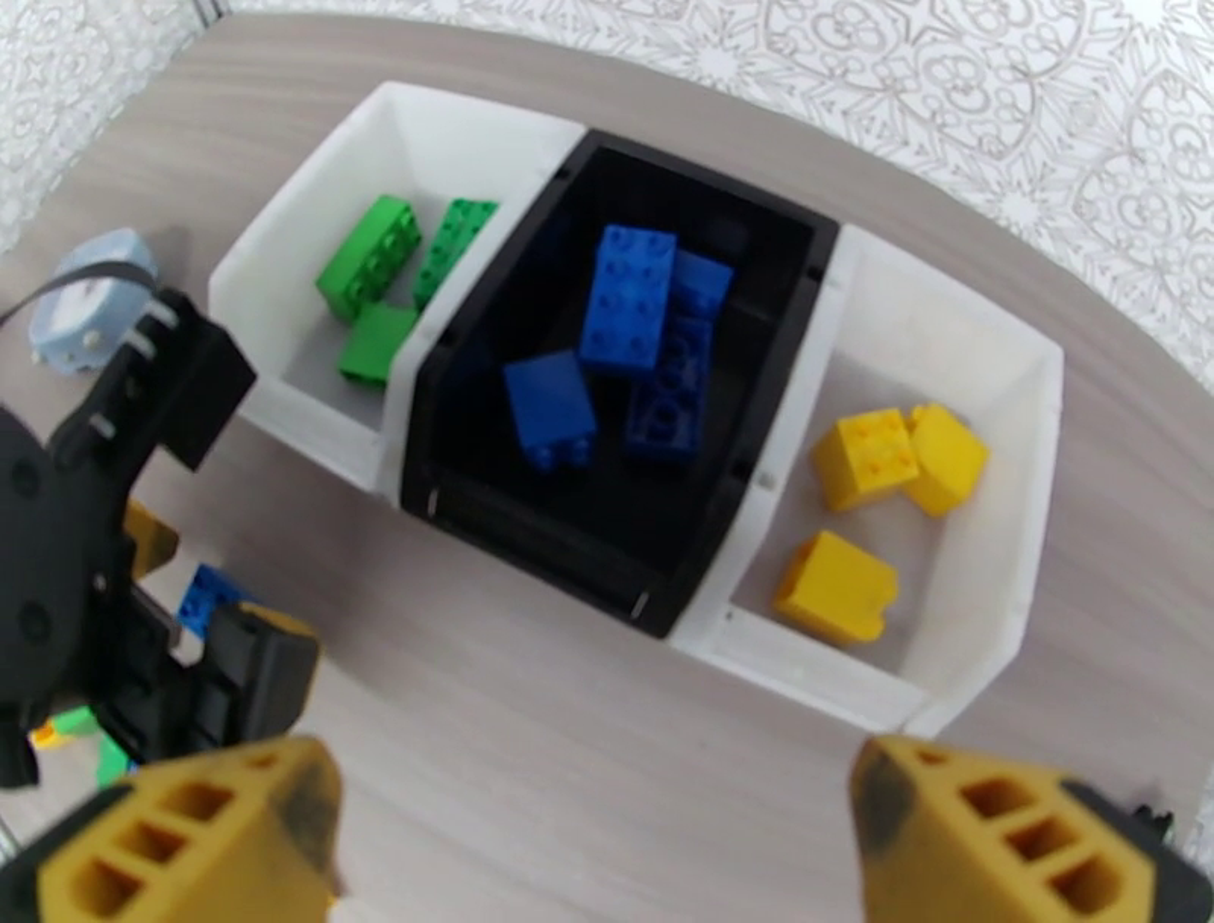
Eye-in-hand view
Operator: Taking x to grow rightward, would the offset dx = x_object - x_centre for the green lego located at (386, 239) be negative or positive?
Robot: negative
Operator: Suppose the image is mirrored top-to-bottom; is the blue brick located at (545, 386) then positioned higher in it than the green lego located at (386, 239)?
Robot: yes
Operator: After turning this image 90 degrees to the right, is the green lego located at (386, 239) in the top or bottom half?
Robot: top
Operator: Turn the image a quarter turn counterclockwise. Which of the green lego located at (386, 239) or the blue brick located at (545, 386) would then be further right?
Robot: the blue brick
